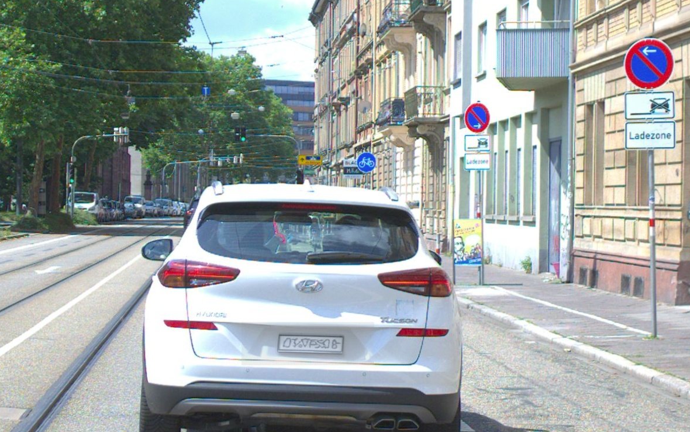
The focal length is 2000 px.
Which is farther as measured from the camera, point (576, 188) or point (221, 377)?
point (576, 188)

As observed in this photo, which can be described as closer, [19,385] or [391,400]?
[391,400]

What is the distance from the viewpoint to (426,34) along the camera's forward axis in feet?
229

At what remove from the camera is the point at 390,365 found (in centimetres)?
1062

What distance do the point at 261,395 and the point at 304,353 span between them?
31 cm

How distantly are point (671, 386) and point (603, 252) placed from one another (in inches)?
765

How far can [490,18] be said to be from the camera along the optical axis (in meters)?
54.7

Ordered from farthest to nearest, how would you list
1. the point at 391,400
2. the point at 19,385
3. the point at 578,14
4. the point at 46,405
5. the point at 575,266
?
the point at 578,14, the point at 575,266, the point at 19,385, the point at 46,405, the point at 391,400

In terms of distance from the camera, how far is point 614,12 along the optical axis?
119 feet

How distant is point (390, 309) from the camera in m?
10.6

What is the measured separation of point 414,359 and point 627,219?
25.2 meters

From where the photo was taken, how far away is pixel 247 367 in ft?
34.7

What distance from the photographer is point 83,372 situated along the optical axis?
17832mm

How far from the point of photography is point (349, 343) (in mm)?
10618

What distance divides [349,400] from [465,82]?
50369 millimetres

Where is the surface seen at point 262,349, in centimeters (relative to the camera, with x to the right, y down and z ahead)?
(-43, 70, 1058)

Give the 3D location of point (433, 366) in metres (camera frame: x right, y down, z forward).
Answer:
(0.47, 0.79, 10.65)

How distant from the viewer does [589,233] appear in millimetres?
38948

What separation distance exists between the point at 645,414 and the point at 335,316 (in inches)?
233

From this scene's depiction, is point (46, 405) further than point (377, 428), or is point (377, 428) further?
point (46, 405)

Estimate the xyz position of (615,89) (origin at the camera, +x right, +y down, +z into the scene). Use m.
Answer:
(4.92, -2.28, 36.75)

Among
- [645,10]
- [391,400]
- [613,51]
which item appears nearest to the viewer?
[391,400]

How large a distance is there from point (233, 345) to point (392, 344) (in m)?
0.84
